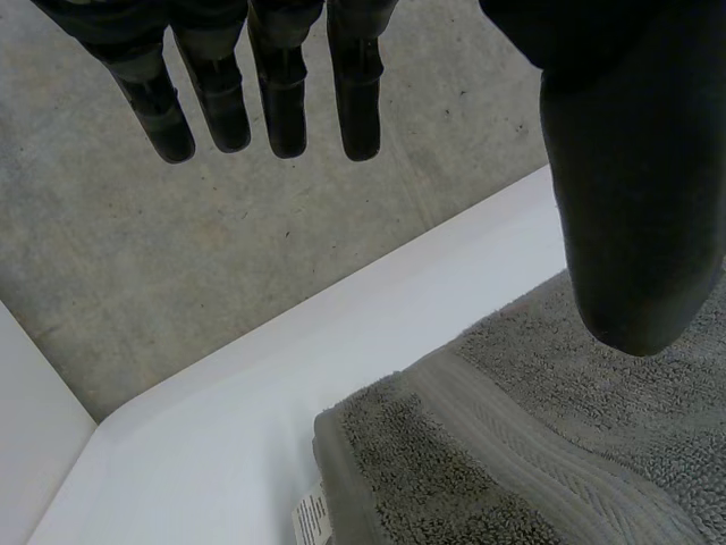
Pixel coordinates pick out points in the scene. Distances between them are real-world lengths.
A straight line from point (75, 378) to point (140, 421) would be 16 cm long.
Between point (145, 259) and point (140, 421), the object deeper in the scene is point (145, 259).
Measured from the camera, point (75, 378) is 60 cm away.
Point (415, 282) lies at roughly 55 cm from the camera.
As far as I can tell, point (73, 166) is 56 cm from the camera.
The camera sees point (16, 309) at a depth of 57 cm.
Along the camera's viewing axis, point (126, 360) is 62 cm out.
